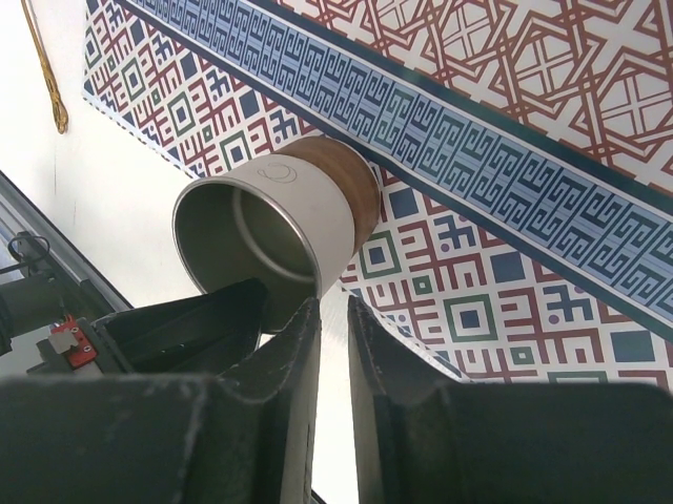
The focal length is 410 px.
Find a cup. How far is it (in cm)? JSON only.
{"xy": [305, 212], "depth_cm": 16.1}
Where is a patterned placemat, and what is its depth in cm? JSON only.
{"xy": [496, 209], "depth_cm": 19.6}
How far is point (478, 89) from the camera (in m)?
0.185
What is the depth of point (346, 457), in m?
0.307
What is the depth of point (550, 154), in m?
0.177
